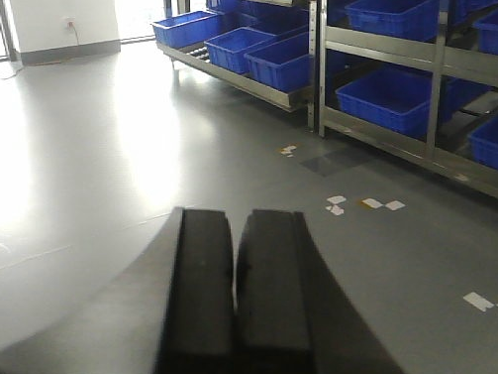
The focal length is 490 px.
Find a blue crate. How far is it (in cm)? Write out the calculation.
Position in the image: (219, 48)
Endpoints: (211, 62), (274, 38)
Apparent span = √((274 - 211)² + (62 - 38)²) = 67 px
True span ≈ 42.0 cm
Distance from the camera = focal length · true span / apparent span = 490 · 42.0 / 67 = 307.2 cm
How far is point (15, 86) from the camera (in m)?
3.56
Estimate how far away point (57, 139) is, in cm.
259.6
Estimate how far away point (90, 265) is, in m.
1.59
